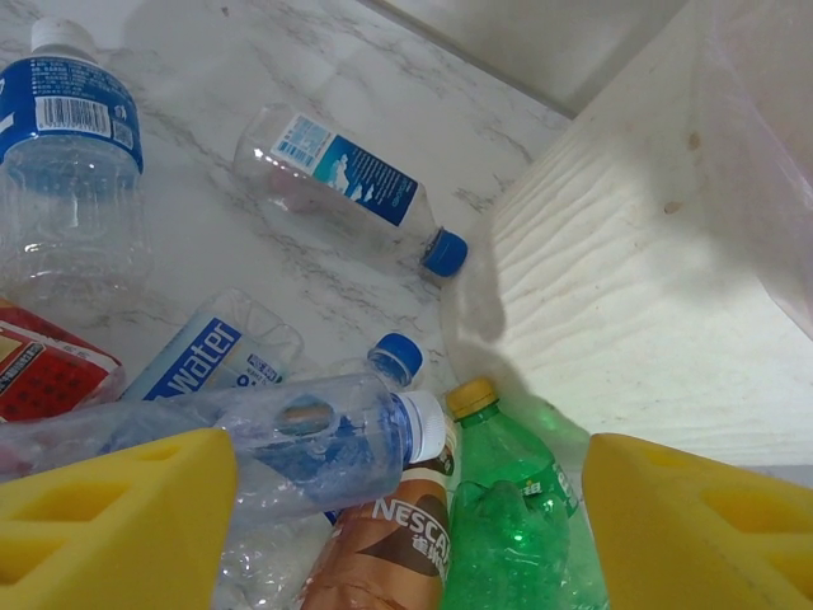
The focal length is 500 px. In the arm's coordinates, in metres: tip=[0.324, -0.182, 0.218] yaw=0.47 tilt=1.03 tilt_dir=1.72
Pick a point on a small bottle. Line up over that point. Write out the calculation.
Small bottle: at (362, 206)
Spot straight below the gripper: (273, 490)
Offset right in the image ~ 0.046 m
Offset up in the image ~ 0.170 m
Image right, in the arm's axes = (cos(yaw), sin(yaw)) = (cos(0.47), sin(0.47)) = (0.892, 0.453)
Image up, in the arm's axes = (-sin(yaw), cos(yaw)) = (-0.453, 0.892)
Move = offset right * image right + offset up * image up = 0.046 * (0.892, 0.453) + 0.170 * (-0.453, 0.892) = (-0.036, 0.172) m
Target = tip + move = (0.324, -0.182) + (-0.036, 0.172) = (0.288, -0.010) m
Distance to move = sqrt((-0.036)**2 + 0.172**2) = 0.176 m
Lined up before moving (within 0.02 m)? 0.176 >= 0.02, so no
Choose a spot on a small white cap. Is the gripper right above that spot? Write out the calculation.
Small white cap: at (48, 31)
Spot straight below the gripper: (273, 490)
Offset right in the image ~ -0.136 m
Offset up in the image ~ 0.226 m
Image right, in the arm's axes = (cos(yaw), sin(yaw)) = (cos(0.47), sin(0.47)) = (0.892, 0.453)
Image up, in the arm's axes = (-sin(yaw), cos(yaw)) = (-0.453, 0.892)
Move = offset right * image right + offset up * image up = -0.136 * (0.892, 0.453) + 0.226 * (-0.453, 0.892) = (-0.224, 0.140) m
Target = tip + move = (0.324, -0.182) + (-0.224, 0.140) = (0.100, -0.042) m
Distance to move = sqrt((-0.224)**2 + 0.140**2) = 0.264 m
Lined up (within 0.02 m)? 0.264 >= 0.02, so no
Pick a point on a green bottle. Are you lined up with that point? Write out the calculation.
Green bottle: at (503, 571)
Spot straight below the gripper: (273, 490)
Offset right in the image ~ 0.113 m
Offset up in the image ~ -0.029 m
Image right, in the arm's axes = (cos(yaw), sin(yaw)) = (cos(0.47), sin(0.47)) = (0.892, 0.453)
Image up, in the arm's axes = (-sin(yaw), cos(yaw)) = (-0.453, 0.892)
Move = offset right * image right + offset up * image up = 0.113 * (0.892, 0.453) + (-0.029) * (-0.453, 0.892) = (0.114, 0.025) m
Target = tip + move = (0.324, -0.182) + (0.114, 0.025) = (0.438, -0.157) m
Distance to move = sqrt(0.114**2 + 0.025**2) = 0.117 m
Lined up (within 0.02 m)? 0.117 >= 0.02, so no
